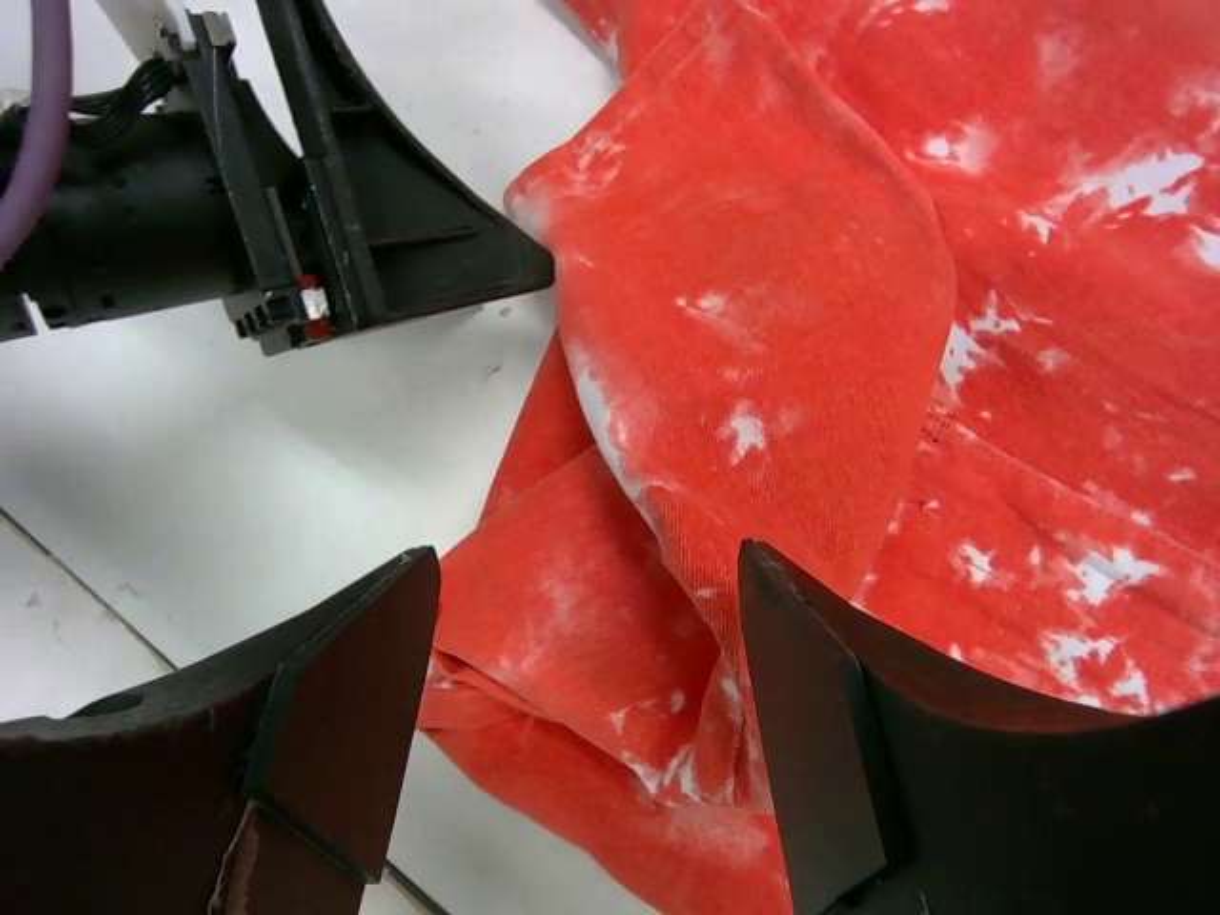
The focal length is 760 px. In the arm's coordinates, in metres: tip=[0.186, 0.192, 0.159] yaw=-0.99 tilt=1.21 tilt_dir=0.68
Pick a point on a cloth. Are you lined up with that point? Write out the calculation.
Cloth: pixel (887, 248)
Going straight down, the gripper lands at: (664, 611)
Offset right in the picture ≈ 0.077 m
Offset up in the picture ≈ 0.111 m
Picture right, in the arm's axes = (cos(yaw), sin(yaw)) = (cos(-0.99), sin(-0.99)) = (0.549, -0.836)
Picture up, in the arm's axes = (-sin(yaw), cos(yaw)) = (0.836, 0.549)
Move = offset right · picture right + offset up · picture up = 0.077 · (0.549, -0.836) + 0.111 · (0.836, 0.549) = (0.135, -0.003) m
Target = tip + move = (0.186, 0.192) + (0.135, -0.003) = (0.321, 0.189) m
Length of the move = √(0.135² + (-0.003)²) = 0.135 m
Lined up (within 0.02 m)? 0.135 ≥ 0.02, so no
